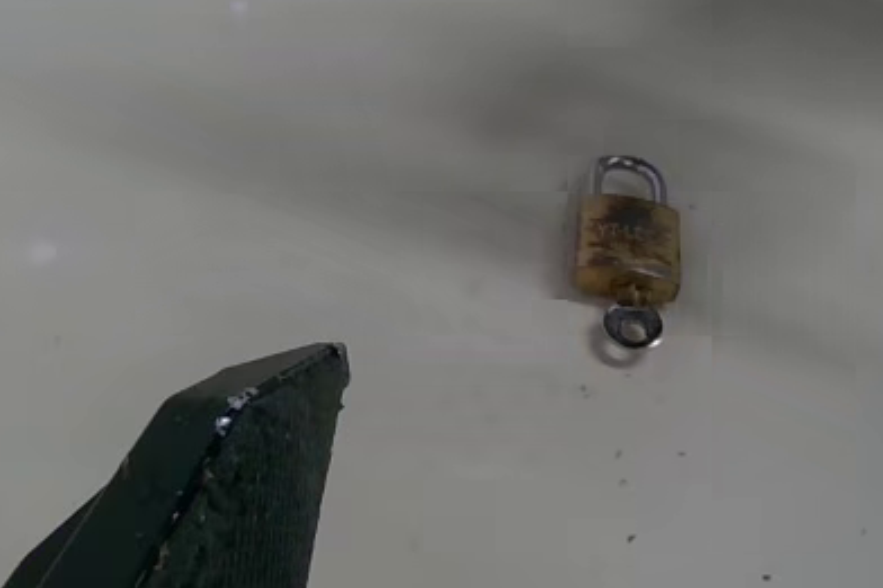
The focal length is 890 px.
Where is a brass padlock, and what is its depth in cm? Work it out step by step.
Pixel: (629, 244)
Opposite edges: (577, 252), (679, 252)
Apparent size = 679 - 577 = 102 px
True size ≈ 2.2 cm
Distance = focal length · true size / apparent size = 890 · 2.2 / 102 = 19.2 cm
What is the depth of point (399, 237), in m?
0.185
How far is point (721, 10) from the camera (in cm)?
26.2
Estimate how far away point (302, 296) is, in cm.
17.0
